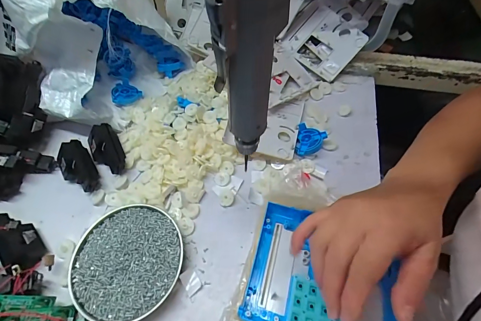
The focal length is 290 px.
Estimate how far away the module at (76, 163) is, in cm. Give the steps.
Edge pixels: (66, 142), (89, 192)
True span ≈ 8.8 cm
Apparent span = √((89 - 66)² + (192 - 142)²) = 55 px
Distance = focal length · true span / apparent span = 290 · 8.8 / 55 = 46.4 cm
